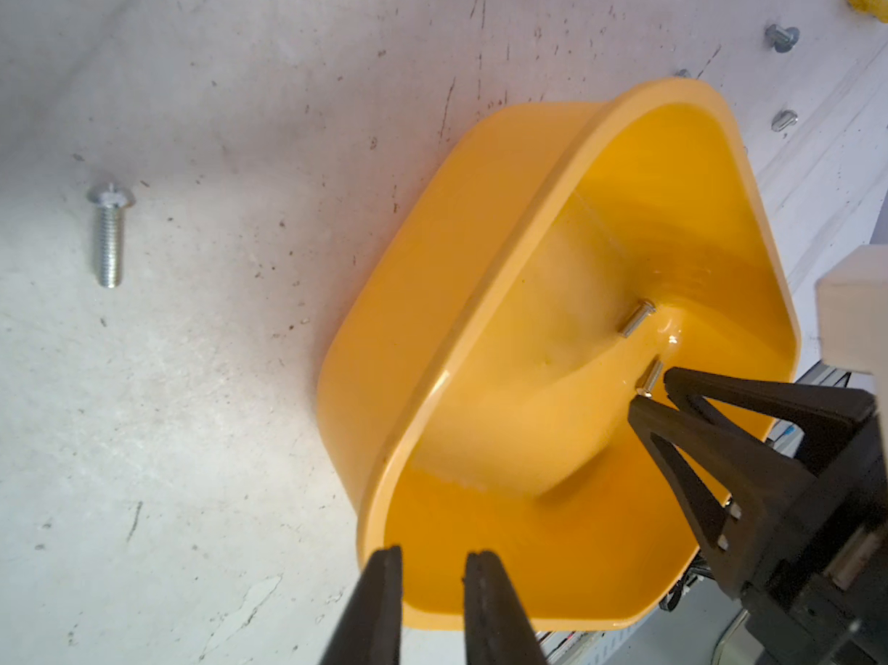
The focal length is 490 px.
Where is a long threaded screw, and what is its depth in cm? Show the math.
Location: (110, 196)
Edges: (109, 183), (120, 280)
Size in pixels = √((120 - 109)² + (280 - 183)²) = 98 px
Actual size ≈ 2.2 cm
Distance from the camera = focal length · actual size / size in pixels = 490 · 2.2 / 98 = 11.0 cm
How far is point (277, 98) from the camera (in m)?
0.132
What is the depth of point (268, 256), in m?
0.145
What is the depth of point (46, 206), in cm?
11.2
